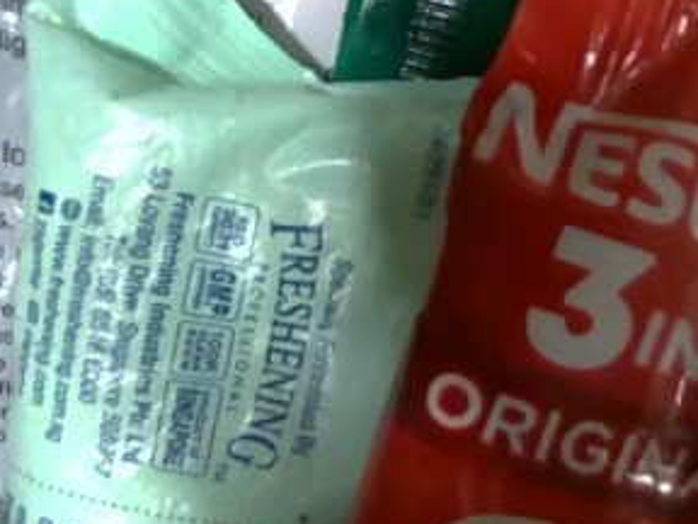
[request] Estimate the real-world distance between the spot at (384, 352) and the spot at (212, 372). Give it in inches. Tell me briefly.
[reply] They're about 0.5 in apart.
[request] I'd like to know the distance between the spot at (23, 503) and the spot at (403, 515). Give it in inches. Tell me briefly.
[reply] They're about 1.2 in apart.
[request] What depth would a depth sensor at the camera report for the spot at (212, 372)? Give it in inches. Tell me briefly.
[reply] It's roughly 2.5 in from the lens.
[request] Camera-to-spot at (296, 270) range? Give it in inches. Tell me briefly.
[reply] Looks like 2.4 in.
